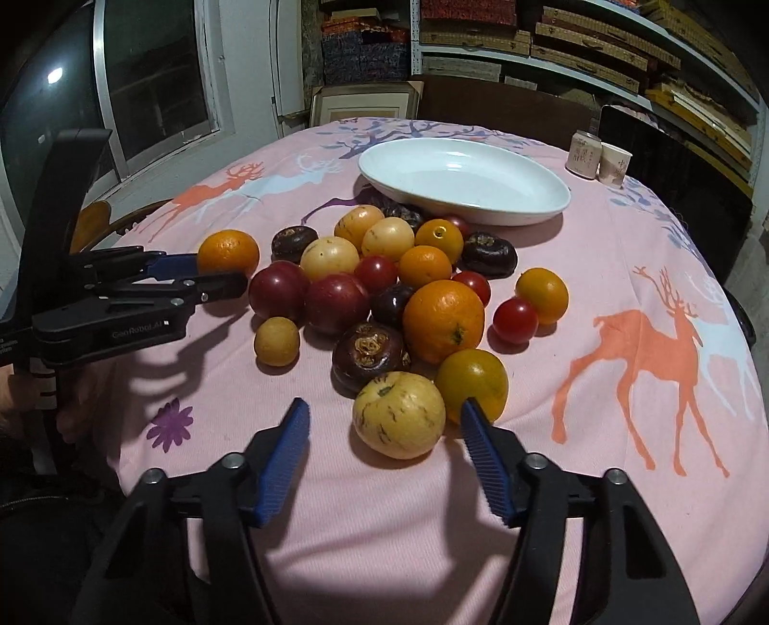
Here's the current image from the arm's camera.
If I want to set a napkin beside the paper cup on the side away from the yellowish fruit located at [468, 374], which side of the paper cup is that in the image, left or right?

Right.

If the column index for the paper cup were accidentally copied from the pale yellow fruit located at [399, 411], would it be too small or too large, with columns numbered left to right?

Too small.

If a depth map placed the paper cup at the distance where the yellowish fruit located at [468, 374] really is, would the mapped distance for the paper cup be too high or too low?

Too low.

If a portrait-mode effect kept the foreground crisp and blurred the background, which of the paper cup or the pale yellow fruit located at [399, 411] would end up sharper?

The pale yellow fruit.

